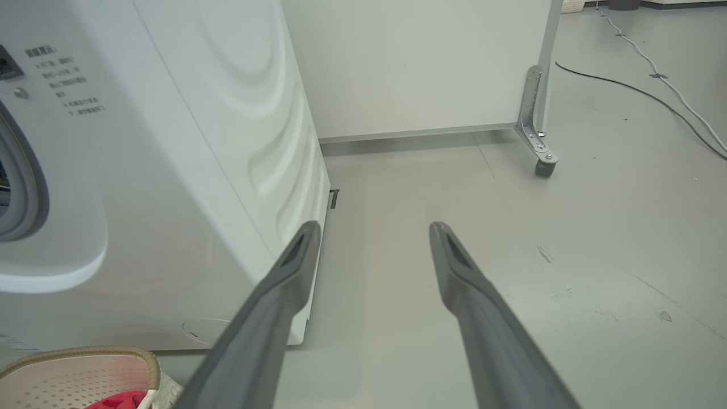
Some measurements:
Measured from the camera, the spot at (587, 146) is 772 millimeters away.
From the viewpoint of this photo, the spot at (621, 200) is 607 millimeters away.
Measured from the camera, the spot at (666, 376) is 355 millimeters away.
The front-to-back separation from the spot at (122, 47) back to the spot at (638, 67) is 968 millimeters.
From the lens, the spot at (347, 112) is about 757 millimeters away.
